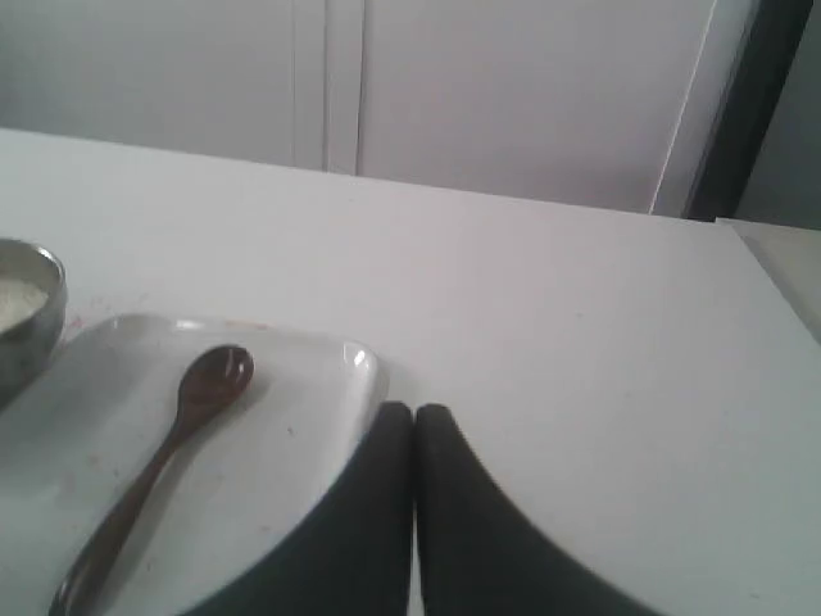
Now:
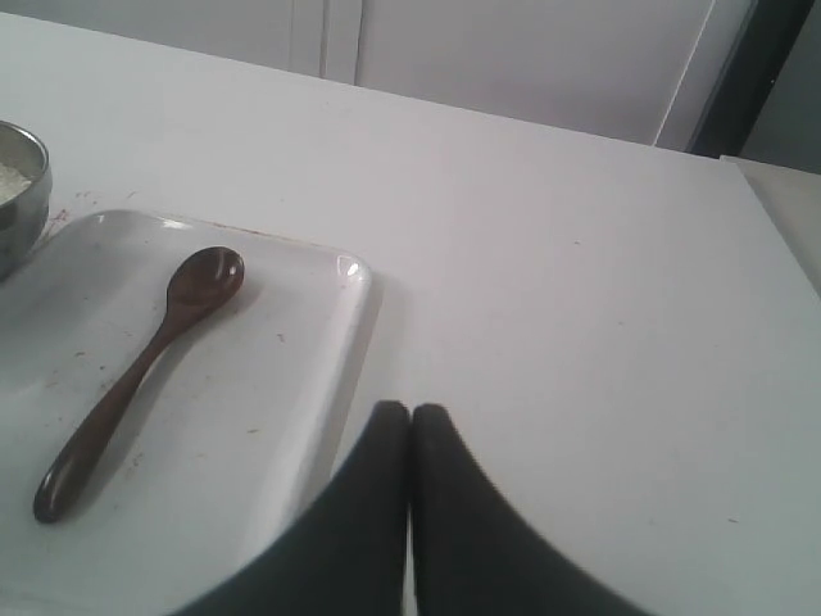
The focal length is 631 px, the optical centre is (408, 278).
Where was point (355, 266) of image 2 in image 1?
[362, 353]
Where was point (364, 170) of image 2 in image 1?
[367, 257]
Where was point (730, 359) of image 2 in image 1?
[741, 425]
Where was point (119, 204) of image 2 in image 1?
[133, 308]
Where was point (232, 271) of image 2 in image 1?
[241, 368]
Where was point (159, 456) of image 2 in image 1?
[172, 561]
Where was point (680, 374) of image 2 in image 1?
[691, 443]
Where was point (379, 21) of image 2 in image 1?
[375, 115]
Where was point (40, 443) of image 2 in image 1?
[56, 554]
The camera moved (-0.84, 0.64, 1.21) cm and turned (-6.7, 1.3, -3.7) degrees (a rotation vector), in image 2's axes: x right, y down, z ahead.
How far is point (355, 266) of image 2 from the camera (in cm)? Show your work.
Same point in image 1: (362, 353)
Lens distortion: small
Corrected for the turn = (362, 353) rotated by (6.7, -1.3, 3.7) degrees = (346, 275)
Shift in x = 346 - 355 = -9 px, too small to triangulate
Depth by eye ≈ 43.7 cm
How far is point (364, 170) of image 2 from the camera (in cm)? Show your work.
Same point in image 1: (367, 257)
Lens distortion: small
Corrected for the turn = (367, 257) rotated by (6.7, -1.3, 3.7) degrees = (356, 179)
Shift in y = 179 - 170 = 9 px, too small to triangulate
Depth by eye ≈ 56.2 cm
